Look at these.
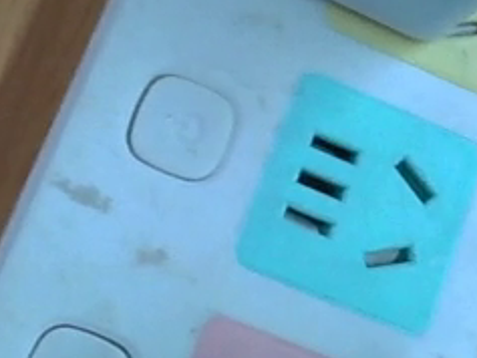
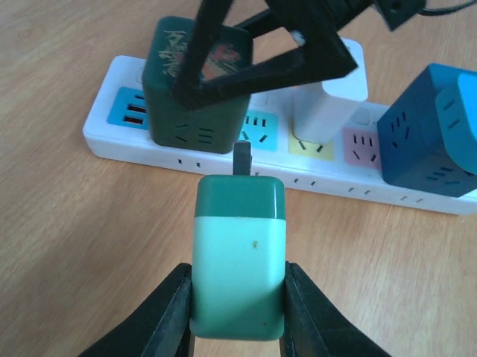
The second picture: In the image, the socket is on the left.
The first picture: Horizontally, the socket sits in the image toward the right.
